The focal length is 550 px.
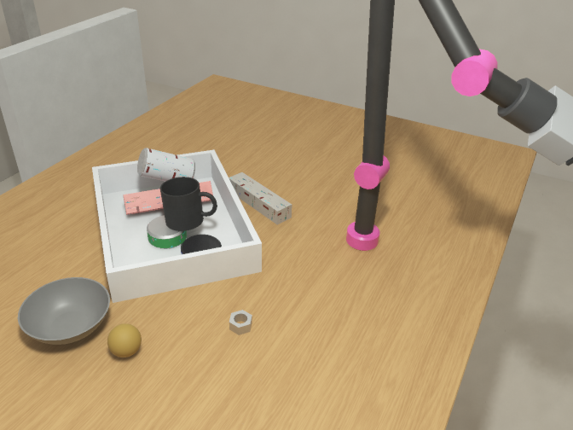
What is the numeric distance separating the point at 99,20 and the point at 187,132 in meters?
1.14

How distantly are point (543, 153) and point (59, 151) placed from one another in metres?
2.09

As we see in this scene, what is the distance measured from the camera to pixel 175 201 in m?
1.13

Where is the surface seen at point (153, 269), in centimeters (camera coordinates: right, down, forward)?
(-25.2, 10.3, 103.6)

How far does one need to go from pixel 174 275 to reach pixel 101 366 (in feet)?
0.71

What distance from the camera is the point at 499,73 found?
0.83 metres

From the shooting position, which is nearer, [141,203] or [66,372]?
[66,372]

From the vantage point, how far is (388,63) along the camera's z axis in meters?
0.99

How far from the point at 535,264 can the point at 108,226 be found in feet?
6.75

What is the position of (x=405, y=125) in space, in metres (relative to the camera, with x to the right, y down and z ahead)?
(0.366, -0.275, 1.709)

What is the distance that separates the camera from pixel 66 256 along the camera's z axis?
1.15m

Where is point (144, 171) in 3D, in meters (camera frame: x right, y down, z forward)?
(-0.322, -0.099, 1.237)

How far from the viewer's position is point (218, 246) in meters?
1.14

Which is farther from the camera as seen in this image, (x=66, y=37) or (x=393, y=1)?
(x=66, y=37)

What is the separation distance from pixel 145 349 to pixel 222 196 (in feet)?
1.57

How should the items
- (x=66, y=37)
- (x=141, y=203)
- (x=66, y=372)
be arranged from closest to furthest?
(x=66, y=372), (x=141, y=203), (x=66, y=37)

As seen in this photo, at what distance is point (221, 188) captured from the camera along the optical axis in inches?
52.31

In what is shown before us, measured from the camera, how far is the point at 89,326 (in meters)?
0.99

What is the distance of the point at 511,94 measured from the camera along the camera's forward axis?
32.69 inches

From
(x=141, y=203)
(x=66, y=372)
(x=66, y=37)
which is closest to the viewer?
(x=66, y=372)

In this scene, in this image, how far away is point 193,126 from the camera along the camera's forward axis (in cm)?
166.2

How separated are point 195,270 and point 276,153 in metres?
0.56
